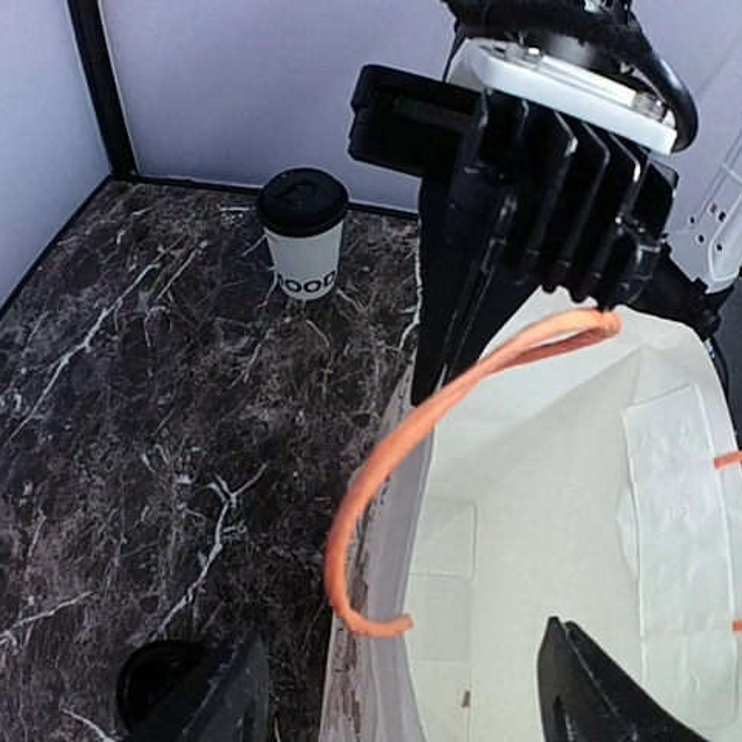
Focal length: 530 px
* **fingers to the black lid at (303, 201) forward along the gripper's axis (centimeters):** 42.7
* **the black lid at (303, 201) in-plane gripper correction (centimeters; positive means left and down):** +8.6, -4.2
